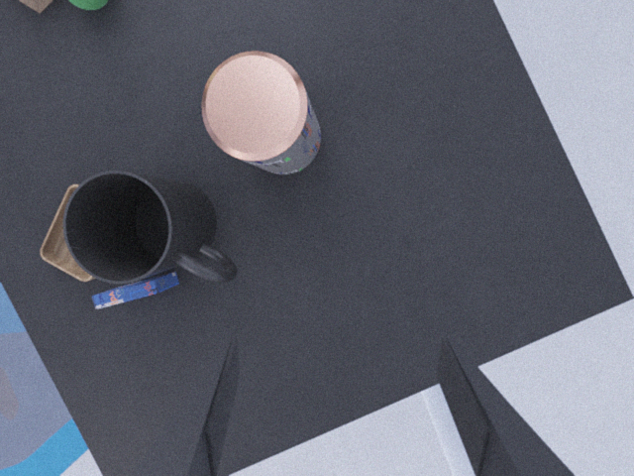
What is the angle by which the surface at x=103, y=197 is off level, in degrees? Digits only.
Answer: 90
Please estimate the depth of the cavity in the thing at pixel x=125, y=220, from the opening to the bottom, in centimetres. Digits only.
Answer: 9.3
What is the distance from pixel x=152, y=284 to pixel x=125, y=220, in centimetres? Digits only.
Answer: 6.6
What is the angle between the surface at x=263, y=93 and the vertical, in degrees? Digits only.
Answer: 90
